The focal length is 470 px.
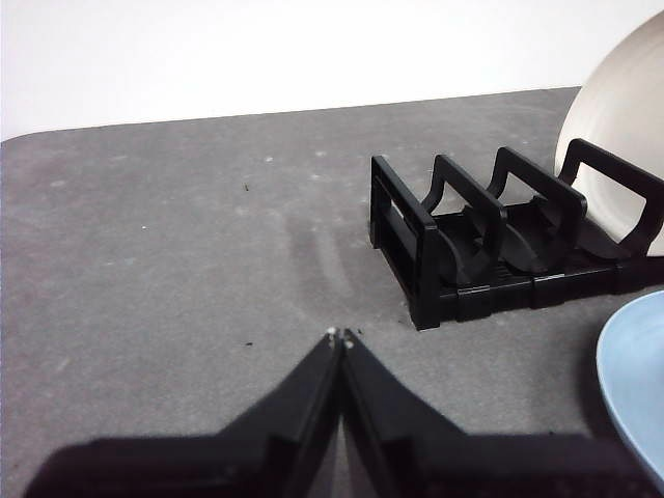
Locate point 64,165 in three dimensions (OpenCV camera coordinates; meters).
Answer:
(-0.336, -0.103, 0.579)

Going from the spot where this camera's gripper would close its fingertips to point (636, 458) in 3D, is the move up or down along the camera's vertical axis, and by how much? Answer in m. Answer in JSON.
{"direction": "down", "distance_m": 0.065}

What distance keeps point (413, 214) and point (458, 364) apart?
0.095m

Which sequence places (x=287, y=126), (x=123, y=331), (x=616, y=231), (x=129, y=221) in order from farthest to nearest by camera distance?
(x=287, y=126) → (x=129, y=221) → (x=616, y=231) → (x=123, y=331)

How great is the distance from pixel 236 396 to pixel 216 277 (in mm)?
122

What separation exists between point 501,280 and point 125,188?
0.404 metres

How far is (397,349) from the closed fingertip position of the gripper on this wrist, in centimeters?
17.1

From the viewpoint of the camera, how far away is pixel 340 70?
75.0cm

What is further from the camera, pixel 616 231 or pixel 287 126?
pixel 287 126

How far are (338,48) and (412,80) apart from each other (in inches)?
5.31

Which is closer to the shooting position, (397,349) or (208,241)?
(397,349)

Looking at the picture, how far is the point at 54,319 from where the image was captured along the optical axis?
327 mm

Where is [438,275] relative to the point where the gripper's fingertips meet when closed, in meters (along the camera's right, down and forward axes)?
(0.061, -0.011, 0.160)

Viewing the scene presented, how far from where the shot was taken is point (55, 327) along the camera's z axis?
1.047ft

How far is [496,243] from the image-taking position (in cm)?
29.7

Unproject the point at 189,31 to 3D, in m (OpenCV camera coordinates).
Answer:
(-0.217, -0.315, 0.683)

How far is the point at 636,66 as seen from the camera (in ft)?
1.287

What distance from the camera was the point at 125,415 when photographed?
257mm

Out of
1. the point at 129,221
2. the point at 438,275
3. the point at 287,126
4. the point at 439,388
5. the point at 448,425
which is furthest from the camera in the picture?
the point at 287,126

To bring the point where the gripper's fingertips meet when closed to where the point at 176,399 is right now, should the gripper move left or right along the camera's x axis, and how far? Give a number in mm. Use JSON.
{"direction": "left", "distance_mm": 91}

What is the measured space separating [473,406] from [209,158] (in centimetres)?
45.0

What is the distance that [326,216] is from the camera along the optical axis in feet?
1.470

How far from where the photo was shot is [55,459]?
5.5cm

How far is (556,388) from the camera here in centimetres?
26.7

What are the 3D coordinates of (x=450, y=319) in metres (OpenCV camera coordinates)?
(0.074, 0.046, 0.315)

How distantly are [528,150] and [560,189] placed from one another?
29.1 centimetres

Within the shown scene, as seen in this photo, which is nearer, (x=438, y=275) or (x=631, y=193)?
(x=438, y=275)
